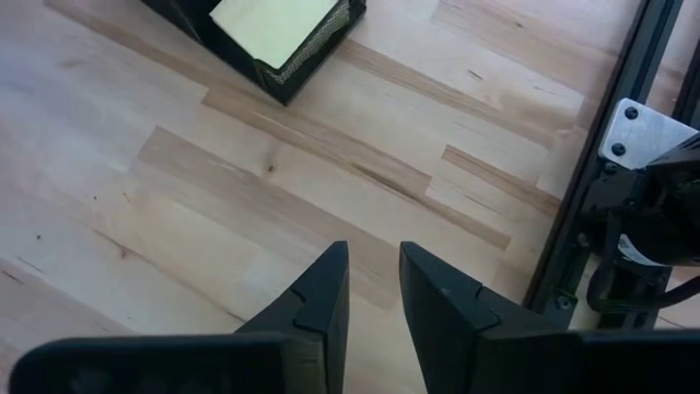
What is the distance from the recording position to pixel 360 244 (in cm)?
25.9

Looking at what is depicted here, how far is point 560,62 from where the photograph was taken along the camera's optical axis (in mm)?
290

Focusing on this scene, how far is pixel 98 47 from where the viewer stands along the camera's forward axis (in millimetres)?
280

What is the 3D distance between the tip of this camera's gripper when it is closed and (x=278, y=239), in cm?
16.2

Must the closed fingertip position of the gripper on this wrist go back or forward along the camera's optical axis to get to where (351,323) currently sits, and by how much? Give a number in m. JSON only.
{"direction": "forward", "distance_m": 0.141}

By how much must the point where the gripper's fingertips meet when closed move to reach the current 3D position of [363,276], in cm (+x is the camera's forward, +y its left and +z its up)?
(14.6, -0.1, -3.9)

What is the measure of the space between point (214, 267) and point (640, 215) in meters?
0.264

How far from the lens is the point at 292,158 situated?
26.9 centimetres

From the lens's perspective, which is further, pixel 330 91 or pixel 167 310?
pixel 330 91

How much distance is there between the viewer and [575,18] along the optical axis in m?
0.297

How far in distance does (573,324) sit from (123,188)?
34.2cm

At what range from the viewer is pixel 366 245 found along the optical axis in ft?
0.851

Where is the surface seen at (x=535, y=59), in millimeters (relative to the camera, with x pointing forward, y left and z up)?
(289, -153, 112)

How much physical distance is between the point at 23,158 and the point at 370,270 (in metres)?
0.270

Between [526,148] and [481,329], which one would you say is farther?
[526,148]

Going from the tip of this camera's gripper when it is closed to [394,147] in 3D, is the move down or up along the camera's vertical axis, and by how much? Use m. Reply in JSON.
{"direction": "up", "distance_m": 0.056}

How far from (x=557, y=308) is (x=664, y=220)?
8.0 cm

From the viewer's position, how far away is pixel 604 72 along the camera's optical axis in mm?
289

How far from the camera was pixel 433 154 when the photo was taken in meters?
0.273

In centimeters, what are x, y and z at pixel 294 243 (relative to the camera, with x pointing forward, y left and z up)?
(25.8, 3.8, -3.4)

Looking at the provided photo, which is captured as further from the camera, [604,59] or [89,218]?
[604,59]

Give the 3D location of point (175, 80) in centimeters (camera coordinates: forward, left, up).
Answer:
(27.7, 13.5, 9.1)

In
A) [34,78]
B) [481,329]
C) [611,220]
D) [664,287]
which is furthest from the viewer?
[34,78]

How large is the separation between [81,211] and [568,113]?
0.379 meters

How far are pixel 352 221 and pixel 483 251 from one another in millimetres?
99

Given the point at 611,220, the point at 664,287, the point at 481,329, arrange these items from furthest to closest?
the point at 664,287, the point at 611,220, the point at 481,329

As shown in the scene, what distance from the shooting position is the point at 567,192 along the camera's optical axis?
27.0cm
